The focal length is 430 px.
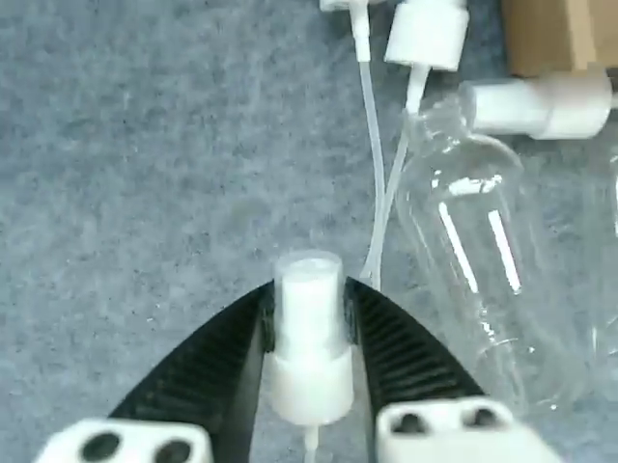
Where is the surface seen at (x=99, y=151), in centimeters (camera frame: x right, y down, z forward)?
(-7.6, -2.9, 16.1)

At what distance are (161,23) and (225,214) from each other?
68mm

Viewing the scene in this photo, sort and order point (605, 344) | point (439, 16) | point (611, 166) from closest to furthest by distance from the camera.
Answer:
point (439, 16), point (611, 166), point (605, 344)

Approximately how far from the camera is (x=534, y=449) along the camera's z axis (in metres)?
0.07

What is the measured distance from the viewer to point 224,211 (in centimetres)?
16.7

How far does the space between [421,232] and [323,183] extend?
42mm

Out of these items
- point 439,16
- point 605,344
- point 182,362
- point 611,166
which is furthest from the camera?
point 605,344

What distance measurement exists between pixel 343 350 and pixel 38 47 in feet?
0.47

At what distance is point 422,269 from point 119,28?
5.46 inches

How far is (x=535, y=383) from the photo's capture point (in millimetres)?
188

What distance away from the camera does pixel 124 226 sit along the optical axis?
17.1cm

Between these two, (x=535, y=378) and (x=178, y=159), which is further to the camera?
(x=535, y=378)

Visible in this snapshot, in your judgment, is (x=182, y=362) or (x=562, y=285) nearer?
(x=182, y=362)

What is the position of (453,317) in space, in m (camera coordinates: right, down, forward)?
(0.059, 0.036, 0.179)

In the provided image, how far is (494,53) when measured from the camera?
0.14 meters

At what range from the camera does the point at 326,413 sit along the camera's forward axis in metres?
0.13

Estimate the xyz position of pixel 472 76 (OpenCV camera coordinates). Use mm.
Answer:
(55, -52, 147)

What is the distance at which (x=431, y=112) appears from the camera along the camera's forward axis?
15.1cm

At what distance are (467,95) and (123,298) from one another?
15.3cm

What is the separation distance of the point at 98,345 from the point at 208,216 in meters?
0.08

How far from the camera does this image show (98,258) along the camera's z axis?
17.6 cm

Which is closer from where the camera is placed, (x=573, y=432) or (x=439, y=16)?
(x=439, y=16)

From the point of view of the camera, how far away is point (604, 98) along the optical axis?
13.0 centimetres
